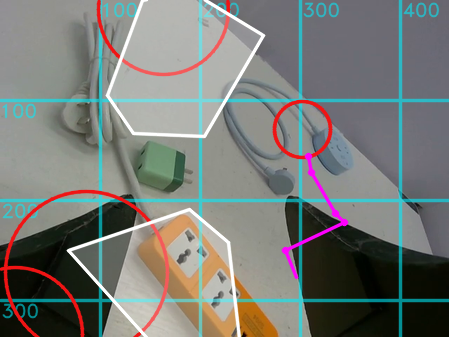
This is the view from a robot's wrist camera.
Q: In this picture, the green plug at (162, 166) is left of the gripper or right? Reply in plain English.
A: Left, as far as I can tell.
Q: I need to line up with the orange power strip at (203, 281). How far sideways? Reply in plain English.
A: From here, 0.009 m left.
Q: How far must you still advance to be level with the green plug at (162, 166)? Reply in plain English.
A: 0.098 m in the pointing direction.
